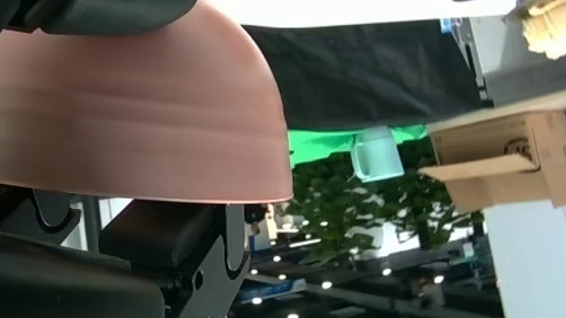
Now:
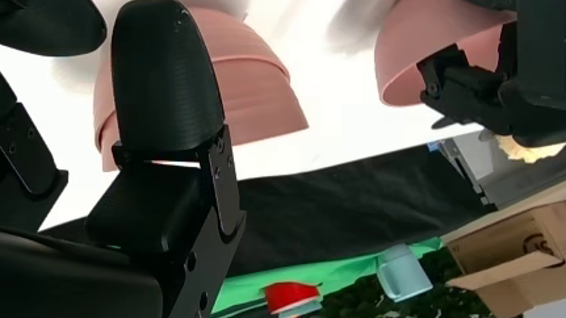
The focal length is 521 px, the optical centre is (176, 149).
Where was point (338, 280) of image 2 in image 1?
[310, 151]
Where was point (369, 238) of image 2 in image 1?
[351, 114]
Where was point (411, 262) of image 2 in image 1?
[389, 145]
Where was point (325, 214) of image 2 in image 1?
[309, 82]
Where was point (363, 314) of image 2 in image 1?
[332, 186]
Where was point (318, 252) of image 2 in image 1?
[293, 121]
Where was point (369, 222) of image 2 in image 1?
[355, 98]
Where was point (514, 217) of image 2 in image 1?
[506, 118]
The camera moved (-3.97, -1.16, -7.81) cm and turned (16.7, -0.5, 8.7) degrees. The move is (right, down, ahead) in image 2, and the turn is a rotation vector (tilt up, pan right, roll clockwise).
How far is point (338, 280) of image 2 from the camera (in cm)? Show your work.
Same point in image 1: (310, 151)
Lens distortion: small
Corrected for the turn = (310, 151) rotated by (-16.7, 0.5, -8.7) degrees = (331, 285)
Shift in x = 331 - 338 = -7 px, too small to triangulate
Depth ~ 104.3 cm
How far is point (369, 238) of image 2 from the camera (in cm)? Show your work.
Same point in image 1: (351, 114)
Lens distortion: small
Corrected for the turn = (351, 114) rotated by (-16.7, 0.5, -8.7) degrees = (363, 240)
Shift in x = 363 - 369 = -6 px, too small to triangulate
Depth ~ 92.4 cm
